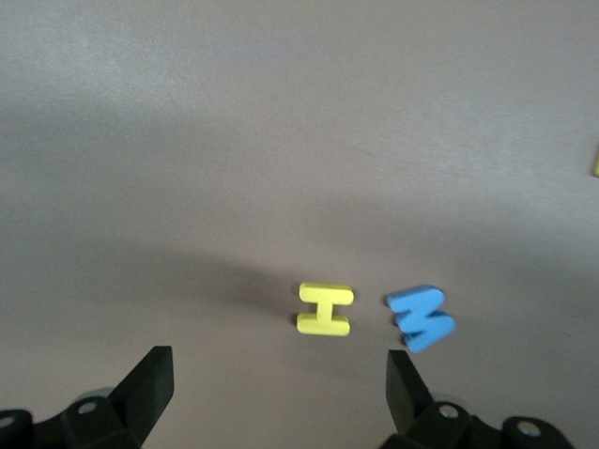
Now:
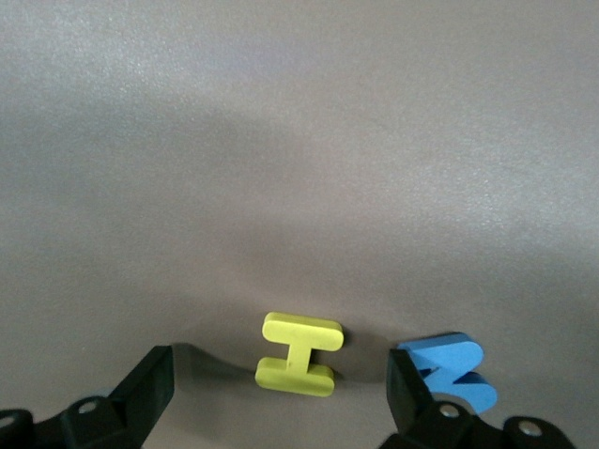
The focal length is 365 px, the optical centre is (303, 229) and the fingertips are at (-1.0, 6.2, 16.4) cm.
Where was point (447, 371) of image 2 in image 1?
[420, 310]
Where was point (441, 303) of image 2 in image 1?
[416, 267]
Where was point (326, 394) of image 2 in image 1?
[345, 334]
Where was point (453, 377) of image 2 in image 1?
[424, 313]
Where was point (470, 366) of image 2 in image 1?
[436, 305]
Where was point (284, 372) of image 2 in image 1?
[316, 321]
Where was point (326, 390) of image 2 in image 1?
[345, 331]
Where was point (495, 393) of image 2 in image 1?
[453, 322]
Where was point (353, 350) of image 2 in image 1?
[360, 302]
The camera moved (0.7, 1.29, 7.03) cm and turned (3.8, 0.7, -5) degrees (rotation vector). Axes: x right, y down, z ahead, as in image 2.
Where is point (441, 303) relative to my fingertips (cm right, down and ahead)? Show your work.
In image 1: (416, 267)
Lens distortion: small
With the camera's turn undone = (416, 267) rotated by (-3.8, -0.7, 5) degrees = (407, 301)
Parallax in x = 407 − 441 = -34 px
Pixels from centre = 407 − 303 = 104 px
Depth = (focal length × move right − pixels from centre × move ahead) ÷ parallax = (365 × 0.7 − 104 × 7.03) ÷ (-34) = (255.5 − 731.12) ÷ (-34) = -475.62 ÷ (-34) = 14.0 cm
Right of the camera = (x − centre x) × depth ÷ focal length = (441 − 303) × 14.0 ÷ 365 = 5.3 cm
Down from the camera = (y − centre y) × depth ÷ focal length = (303 − 229) × 14.0 ÷ 365 = 2.8 cm
From the fingertips = (right, down, depth) − fingertips = (5.3, 2.8, 14.0) − (-1.0, 6.2, 16.4) = (6.3, -3.4, -2.4) cm
Would the fingertips close on that exact spot? no
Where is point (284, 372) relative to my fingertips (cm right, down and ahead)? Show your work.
In image 1: (316, 321)
Lens distortion: small
With the camera's turn undone = (316, 321) rotated by (-3.8, -0.7, 5) degrees = (302, 348)
Parallax in y = 348 − 372 = -24 px
Pixels from centre = 348 − 229 = 119 px
Depth = (focal length × move down − pixels from centre × move ahead) ÷ parallax = (365 × 1.29 − 119 × 7.03) ÷ (-24) = (470.85 − 836.57) ÷ (-24) = -365.72 ÷ (-24) = 15.2 cm
Right of the camera = (x − centre x) × depth ÷ focal length = (284 − 303) × 15.2 ÷ 365 = -0.8 cm
Down from the camera = (y − centre y) × depth ÷ focal length = (372 − 229) × 15.2 ÷ 365 = 6.0 cm
From the fingertips = (right, down, depth) − fingertips = (-0.8, 6.0, 15.2) − (-1.0, 6.2, 16.4) = (0.2, -0.2, -1.2) cm
Would the fingertips close on that exact spot? yes
